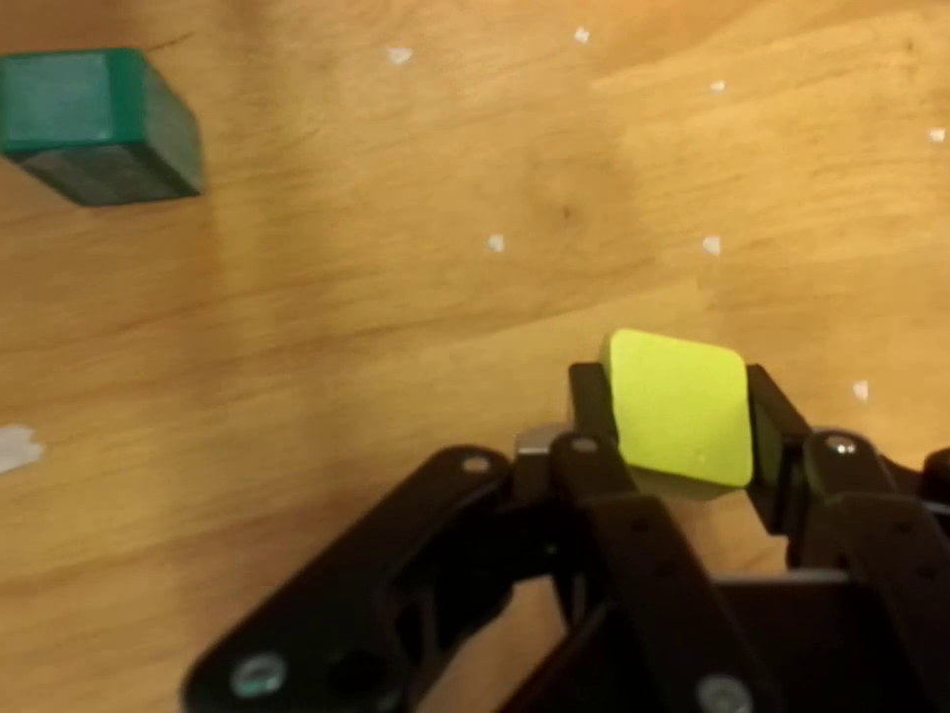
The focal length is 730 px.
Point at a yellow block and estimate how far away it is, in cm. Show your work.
Pixel: (678, 379)
Edges: (611, 395), (749, 422)
Size in pixels = sqrt((749 - 611)^2 + (422 - 395)^2) = 141 px
Physical size: about 3.1 cm
Depth = focal length * physical size / size in pixels = 730 * 3.1 / 141 = 16.0 cm
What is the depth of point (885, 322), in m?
0.250
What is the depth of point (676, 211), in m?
0.251
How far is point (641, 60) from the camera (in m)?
0.261
